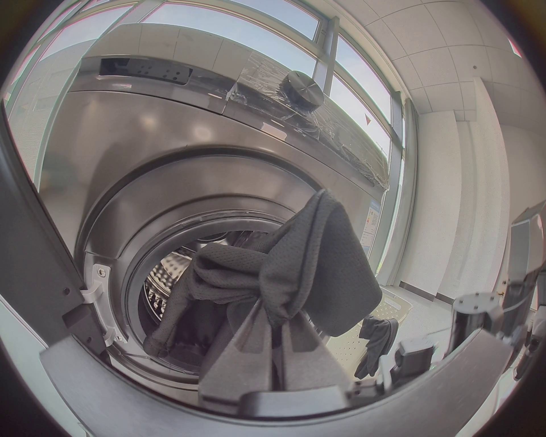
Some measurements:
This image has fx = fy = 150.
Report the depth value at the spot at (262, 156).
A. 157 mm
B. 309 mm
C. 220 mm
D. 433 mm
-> A.
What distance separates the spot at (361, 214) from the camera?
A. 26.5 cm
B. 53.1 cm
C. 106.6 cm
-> A.
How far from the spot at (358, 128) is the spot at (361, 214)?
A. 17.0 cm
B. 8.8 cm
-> A.
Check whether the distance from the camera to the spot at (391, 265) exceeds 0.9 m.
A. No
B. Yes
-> B.
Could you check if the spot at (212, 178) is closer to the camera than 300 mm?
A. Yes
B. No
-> A.
